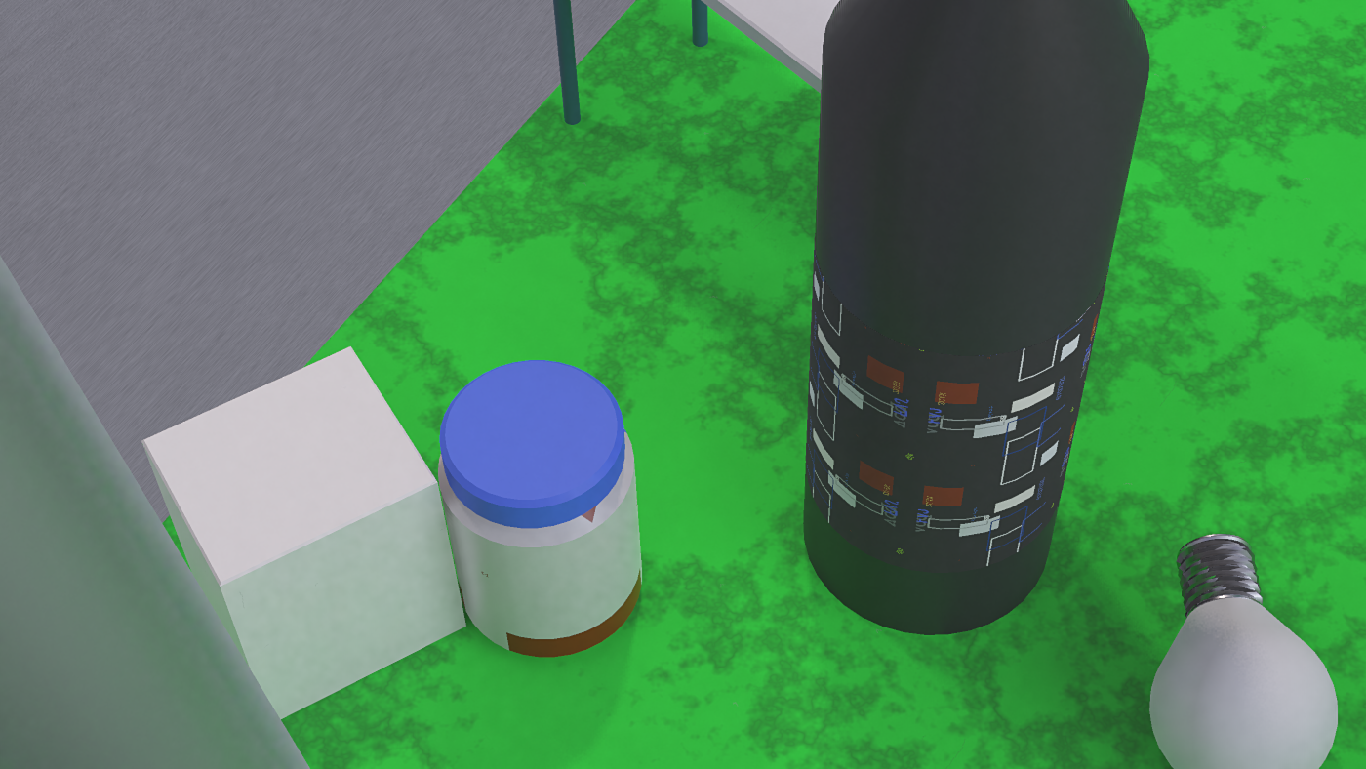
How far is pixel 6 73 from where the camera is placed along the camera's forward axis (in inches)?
77.72

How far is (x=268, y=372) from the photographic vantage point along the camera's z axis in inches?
68.84

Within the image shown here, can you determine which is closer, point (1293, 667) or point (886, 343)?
point (886, 343)

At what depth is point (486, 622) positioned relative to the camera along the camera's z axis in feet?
2.341

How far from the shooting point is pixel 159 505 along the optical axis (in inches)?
65.70

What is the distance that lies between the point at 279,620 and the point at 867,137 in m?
0.254

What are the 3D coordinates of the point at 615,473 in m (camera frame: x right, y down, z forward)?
(-0.021, 0.028, 0.665)

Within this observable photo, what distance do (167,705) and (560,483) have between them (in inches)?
12.49

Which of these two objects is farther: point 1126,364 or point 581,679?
point 1126,364

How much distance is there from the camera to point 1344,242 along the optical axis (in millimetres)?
832

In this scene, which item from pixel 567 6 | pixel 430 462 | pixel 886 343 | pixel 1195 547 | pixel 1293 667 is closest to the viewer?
pixel 886 343

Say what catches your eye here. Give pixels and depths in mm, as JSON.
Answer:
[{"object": "bulb", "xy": [1237, 673], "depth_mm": 650}]

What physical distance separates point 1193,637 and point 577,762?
0.205 m

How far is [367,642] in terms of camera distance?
0.706 meters

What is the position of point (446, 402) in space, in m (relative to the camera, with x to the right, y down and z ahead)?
(-0.089, 0.007, 0.793)

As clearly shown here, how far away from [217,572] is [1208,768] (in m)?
0.312

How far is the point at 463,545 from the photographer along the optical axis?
68.2 cm

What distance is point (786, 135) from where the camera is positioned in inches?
34.43
